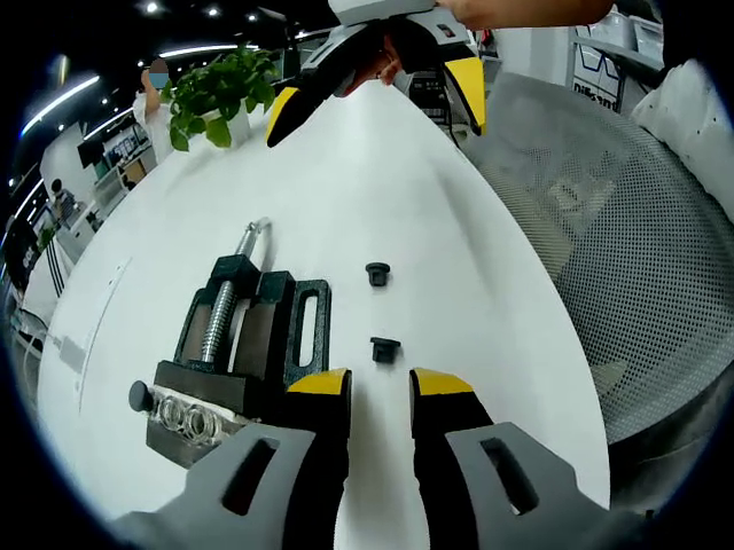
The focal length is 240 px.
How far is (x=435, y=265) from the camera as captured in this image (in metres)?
0.189

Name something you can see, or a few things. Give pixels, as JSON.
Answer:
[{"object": "mesh chair", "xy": [618, 228]}]

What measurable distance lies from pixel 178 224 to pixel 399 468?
42.2 cm

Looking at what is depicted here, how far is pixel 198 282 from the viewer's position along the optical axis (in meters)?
0.199

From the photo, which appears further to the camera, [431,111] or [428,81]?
[431,111]

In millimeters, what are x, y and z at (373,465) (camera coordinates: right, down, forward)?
(-1, 106, 98)

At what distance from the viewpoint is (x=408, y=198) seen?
256mm

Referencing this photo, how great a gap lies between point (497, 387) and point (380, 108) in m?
0.735

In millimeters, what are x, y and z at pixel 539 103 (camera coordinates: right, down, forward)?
(202, -203, 196)

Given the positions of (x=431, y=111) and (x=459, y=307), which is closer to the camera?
(x=459, y=307)

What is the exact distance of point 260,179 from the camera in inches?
13.32

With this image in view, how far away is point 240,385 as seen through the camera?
0.307 ft

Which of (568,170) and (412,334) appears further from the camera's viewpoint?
(568,170)

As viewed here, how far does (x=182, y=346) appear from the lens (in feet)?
0.482

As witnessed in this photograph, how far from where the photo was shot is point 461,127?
87.03 inches

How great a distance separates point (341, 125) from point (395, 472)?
1.988 feet

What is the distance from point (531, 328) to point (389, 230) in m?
0.148

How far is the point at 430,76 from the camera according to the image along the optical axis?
200.8 centimetres
